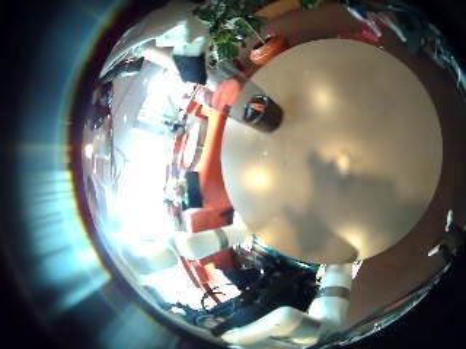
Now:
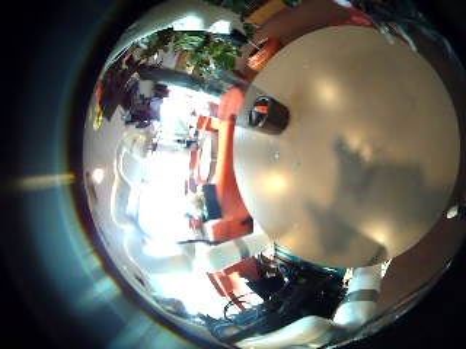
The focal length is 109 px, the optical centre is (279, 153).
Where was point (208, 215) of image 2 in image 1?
[189, 203]
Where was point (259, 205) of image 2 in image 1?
[242, 199]
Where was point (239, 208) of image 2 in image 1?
[220, 199]
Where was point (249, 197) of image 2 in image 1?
[233, 189]
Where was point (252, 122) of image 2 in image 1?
[246, 118]
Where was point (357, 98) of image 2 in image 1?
[350, 110]
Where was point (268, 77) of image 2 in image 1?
[268, 77]
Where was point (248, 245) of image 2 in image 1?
[227, 235]
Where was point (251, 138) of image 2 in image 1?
[242, 133]
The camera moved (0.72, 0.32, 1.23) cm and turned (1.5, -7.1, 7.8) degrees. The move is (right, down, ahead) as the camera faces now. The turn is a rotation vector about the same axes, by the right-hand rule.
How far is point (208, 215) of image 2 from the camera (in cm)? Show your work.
In image 1: (189, 203)
Lens distortion: too large to triangulate
Depth ≈ 77.9 cm
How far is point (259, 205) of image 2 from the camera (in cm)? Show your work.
In image 1: (242, 199)
Lens distortion: small
With the camera's turn undone = (242, 199) rotated by (-1.5, 7.1, -7.8) degrees = (263, 205)
Disparity in x = 263 - 259 = 4 px, too small to triangulate
Depth ≈ 38.4 cm
